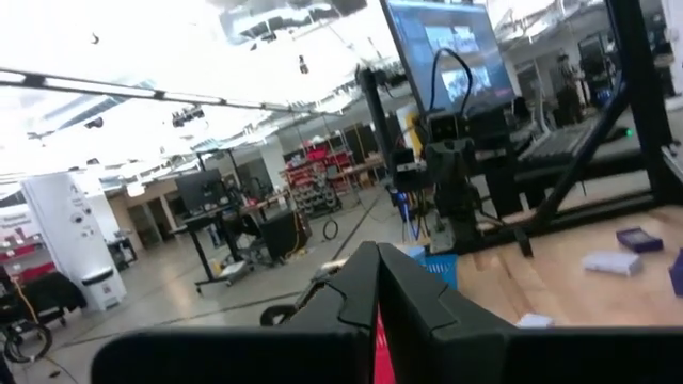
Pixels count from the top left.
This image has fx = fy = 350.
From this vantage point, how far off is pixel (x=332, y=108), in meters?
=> 4.575 meters from the camera.
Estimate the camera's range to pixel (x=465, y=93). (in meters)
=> The camera is 1.099 meters from pixel (x=465, y=93).
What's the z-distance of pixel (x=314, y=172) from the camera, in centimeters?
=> The camera is 461.3 centimeters from pixel (x=314, y=172).
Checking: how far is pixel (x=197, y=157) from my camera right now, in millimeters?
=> Estimated at 4674 millimeters.
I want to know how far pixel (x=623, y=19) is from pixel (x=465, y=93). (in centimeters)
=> 56.2 centimeters or so.
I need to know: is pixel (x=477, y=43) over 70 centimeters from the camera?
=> Yes
